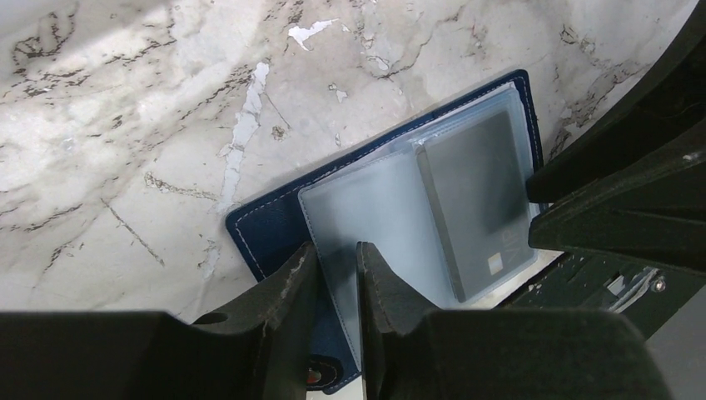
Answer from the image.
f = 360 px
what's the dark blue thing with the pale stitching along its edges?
it looks like a wallet or card holder with clear plastic pockets.
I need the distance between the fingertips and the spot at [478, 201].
Right now, the spot at [478, 201] is 7.9 centimeters from the gripper tips.
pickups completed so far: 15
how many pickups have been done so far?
15 pickups have been completed so far.
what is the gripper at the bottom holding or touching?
seemingly the clear plastic flap of the blue holder
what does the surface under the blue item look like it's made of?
it looks like white marble with dark veins, though it could be a worn marble-print covering.
